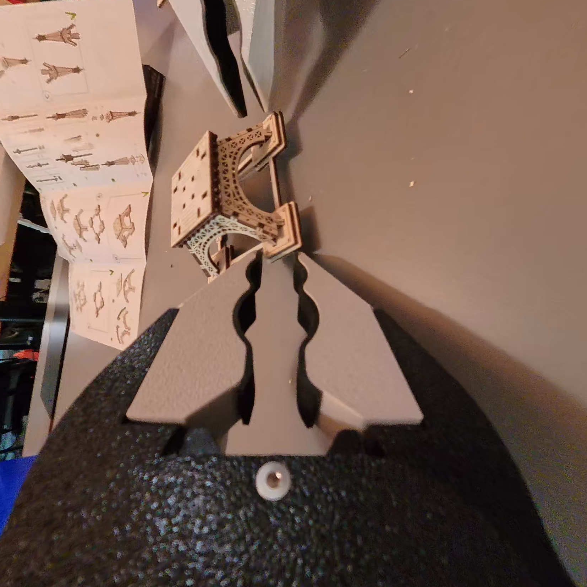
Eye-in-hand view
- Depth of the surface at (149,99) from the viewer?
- 28.0 cm
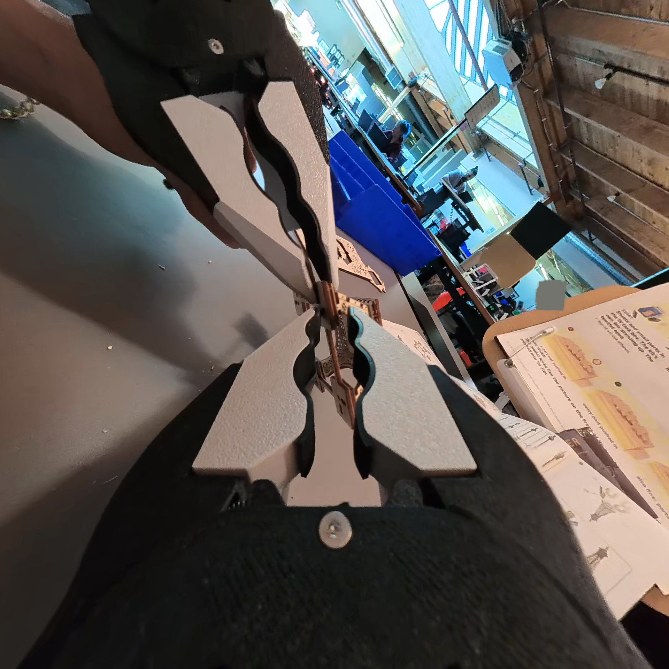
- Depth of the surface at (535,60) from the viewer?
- 421.4 cm
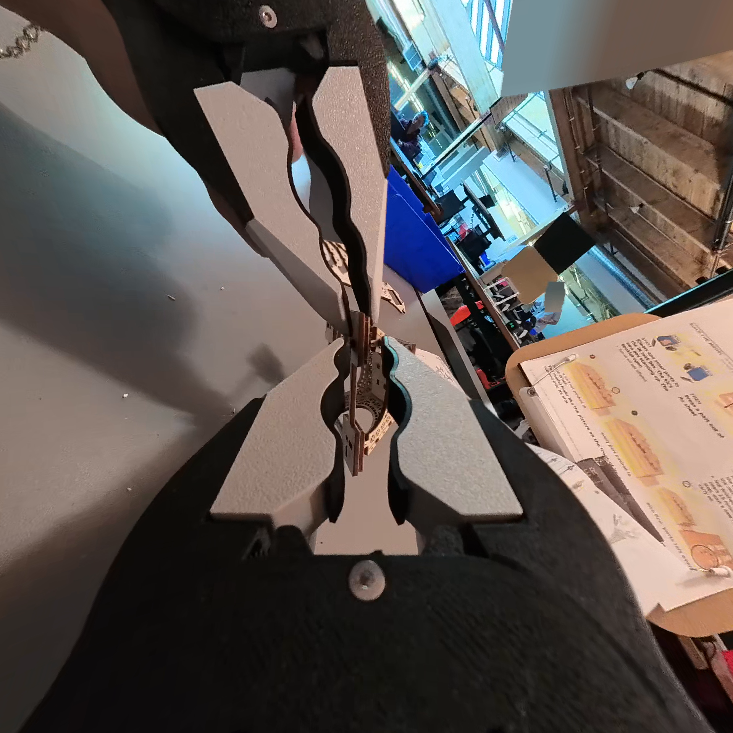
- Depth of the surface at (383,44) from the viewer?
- 496.4 cm
